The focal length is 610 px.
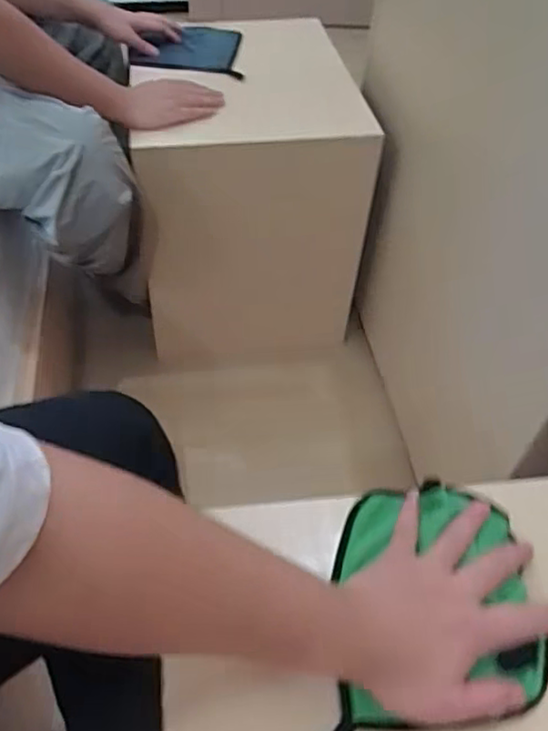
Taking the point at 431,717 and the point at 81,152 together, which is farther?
the point at 81,152

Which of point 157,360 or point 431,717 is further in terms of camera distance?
point 157,360

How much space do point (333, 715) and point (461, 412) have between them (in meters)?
0.941

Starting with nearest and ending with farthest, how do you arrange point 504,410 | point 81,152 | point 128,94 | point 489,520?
point 489,520 < point 81,152 < point 128,94 < point 504,410

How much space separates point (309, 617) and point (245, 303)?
0.845 m

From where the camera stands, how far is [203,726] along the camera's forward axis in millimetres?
420

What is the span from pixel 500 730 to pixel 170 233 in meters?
0.854

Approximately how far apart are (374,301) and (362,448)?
1.042 feet

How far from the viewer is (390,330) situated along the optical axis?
1247 millimetres

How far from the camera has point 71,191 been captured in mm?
774

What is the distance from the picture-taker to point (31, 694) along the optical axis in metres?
0.812

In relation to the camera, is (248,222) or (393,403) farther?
(393,403)

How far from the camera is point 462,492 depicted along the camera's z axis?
549 millimetres

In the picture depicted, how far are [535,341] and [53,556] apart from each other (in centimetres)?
108.3

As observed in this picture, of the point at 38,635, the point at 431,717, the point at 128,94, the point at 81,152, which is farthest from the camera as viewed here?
the point at 128,94

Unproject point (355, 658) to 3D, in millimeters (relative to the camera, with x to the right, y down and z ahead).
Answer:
(53, 192, 420)

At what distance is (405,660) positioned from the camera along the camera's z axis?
42.7cm

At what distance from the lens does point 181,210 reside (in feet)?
3.357

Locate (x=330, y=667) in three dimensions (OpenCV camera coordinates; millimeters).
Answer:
(36, 197, 417)

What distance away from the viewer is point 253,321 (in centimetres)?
122.7

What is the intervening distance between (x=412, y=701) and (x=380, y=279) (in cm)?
86.1

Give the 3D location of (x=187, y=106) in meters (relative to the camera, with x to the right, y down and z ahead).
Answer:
(-0.136, -0.411, 0.938)

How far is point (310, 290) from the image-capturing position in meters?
1.196
